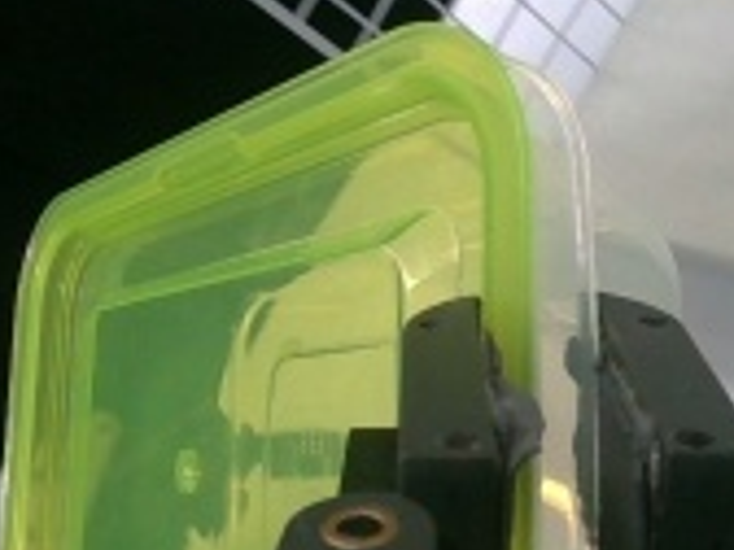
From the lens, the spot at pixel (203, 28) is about 121.1cm away.
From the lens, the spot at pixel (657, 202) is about 34.1cm away.
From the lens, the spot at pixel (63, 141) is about 117.7cm away.
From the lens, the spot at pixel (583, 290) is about 10.6cm away.
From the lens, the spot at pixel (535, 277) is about 10.5cm away.
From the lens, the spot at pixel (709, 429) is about 7.8cm away.
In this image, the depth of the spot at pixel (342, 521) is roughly 7.4cm.
